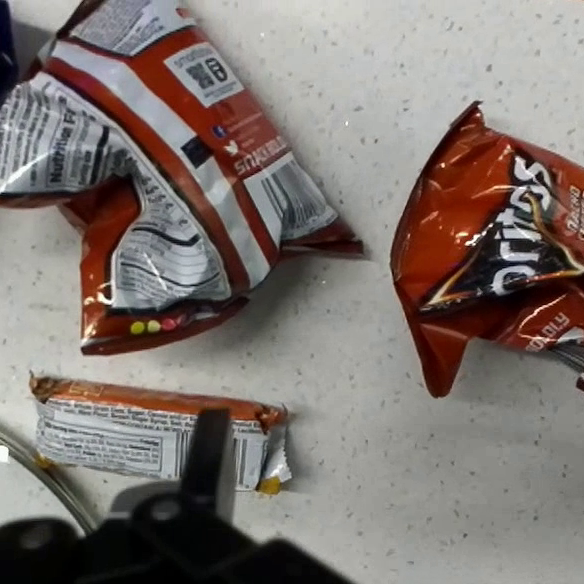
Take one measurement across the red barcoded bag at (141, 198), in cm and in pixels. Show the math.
True span ≈ 11.9 cm
Endpoints: (39, 67), (230, 314)
Span in pixels = √((230 - 39)² + (314 - 67)²) = 312 px
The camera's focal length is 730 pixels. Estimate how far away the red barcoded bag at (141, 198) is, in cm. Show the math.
Depth = focal length · true span / span in pixels = 730 · 11.9 / 312 = 27.8 cm
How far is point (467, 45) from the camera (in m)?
0.314
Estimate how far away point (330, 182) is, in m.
0.328
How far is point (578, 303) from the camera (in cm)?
28.5
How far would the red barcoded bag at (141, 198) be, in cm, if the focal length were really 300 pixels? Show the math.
Depth = focal length · true span / span in pixels = 300 · 11.9 / 312 = 11.4 cm
